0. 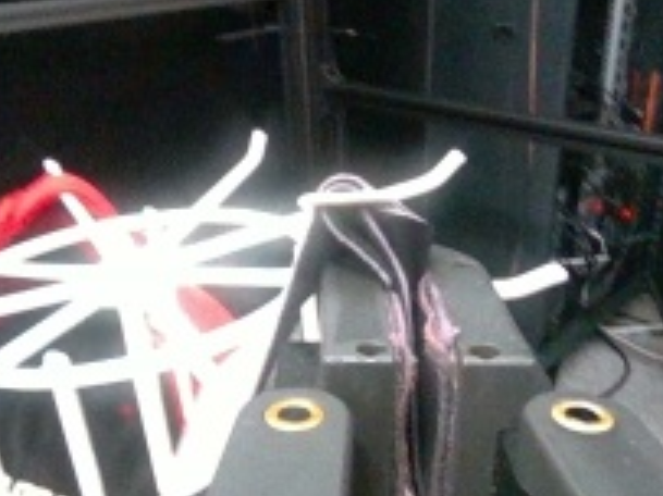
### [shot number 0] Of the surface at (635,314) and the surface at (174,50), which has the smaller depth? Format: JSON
{"result": "surface at (174,50)"}

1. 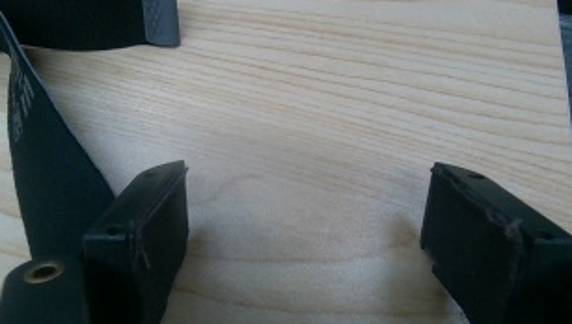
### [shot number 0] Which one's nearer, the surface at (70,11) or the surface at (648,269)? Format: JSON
{"result": "surface at (70,11)"}

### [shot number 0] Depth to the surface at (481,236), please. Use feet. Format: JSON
{"result_ft": 5.7}

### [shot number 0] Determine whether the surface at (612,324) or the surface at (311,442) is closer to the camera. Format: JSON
{"result": "surface at (311,442)"}

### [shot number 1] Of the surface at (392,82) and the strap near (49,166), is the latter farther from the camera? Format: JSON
{"result": false}

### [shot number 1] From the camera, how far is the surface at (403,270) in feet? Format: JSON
{"result_ft": 0.4}

